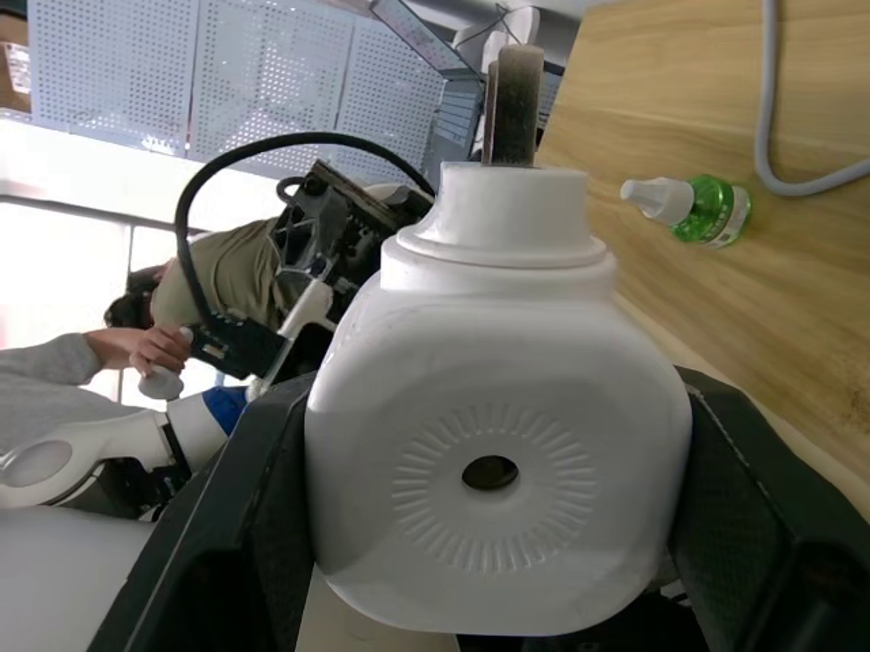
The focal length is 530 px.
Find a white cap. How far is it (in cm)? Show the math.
Position in the image: (662, 197)
Edges: (624, 184), (690, 208)
Size in pixels = √((690 − 624)² + (208 − 184)²) = 70 px
Real size ≈ 4.6 cm
Distance = focal length × real size / size in pixels = 530 × 4.6 / 70 = 34.8 cm
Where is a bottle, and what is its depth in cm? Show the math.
Position in the image: (704, 211)
Edges: (642, 211), (749, 211)
Size in pixels = 749 − 642 = 107 px
Real size ≈ 6.9 cm
Distance = focal length × real size / size in pixels = 530 × 6.9 / 107 = 34.2 cm
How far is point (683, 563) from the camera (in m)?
0.078
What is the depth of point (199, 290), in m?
0.235
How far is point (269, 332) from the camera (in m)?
0.224
